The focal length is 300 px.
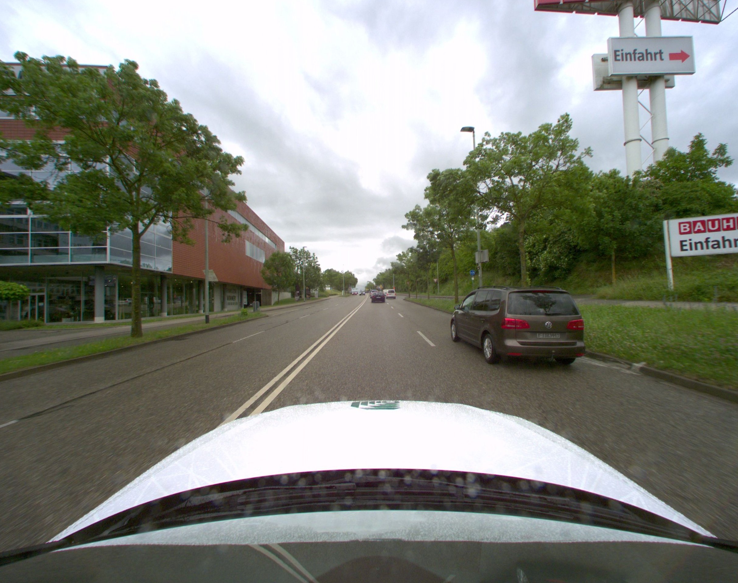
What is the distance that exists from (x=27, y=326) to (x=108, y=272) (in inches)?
309

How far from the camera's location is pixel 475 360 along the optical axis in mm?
6372

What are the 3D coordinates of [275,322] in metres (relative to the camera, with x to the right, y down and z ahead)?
(-5.21, 1.71, 16.56)

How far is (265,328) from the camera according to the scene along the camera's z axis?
13850 millimetres

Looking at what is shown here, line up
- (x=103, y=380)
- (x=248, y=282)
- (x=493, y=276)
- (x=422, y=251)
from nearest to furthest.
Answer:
1. (x=103, y=380)
2. (x=422, y=251)
3. (x=493, y=276)
4. (x=248, y=282)

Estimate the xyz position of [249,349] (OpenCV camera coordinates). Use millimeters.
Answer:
(-3396, 1621, 8496)

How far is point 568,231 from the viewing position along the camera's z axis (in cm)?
2399

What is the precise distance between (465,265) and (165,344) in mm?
45501

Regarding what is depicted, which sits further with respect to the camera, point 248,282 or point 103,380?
point 248,282

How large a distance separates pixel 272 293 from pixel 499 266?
42.7 metres

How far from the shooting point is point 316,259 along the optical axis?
6010cm

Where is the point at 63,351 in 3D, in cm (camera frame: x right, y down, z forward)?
(-880, 172, 862)

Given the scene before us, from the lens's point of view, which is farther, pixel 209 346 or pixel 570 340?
pixel 209 346

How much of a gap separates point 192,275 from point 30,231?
12.5 m

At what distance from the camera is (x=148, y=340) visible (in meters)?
11.0

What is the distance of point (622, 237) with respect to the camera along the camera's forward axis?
21721 millimetres

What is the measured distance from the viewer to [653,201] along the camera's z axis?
63.5 feet

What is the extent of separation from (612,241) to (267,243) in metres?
58.7

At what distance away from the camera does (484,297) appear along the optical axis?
22.0 ft

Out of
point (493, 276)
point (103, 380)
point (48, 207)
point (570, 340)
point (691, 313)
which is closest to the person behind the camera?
point (570, 340)

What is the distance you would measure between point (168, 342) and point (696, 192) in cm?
3106

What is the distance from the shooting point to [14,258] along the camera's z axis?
2071 cm

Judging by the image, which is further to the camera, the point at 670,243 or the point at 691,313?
the point at 670,243
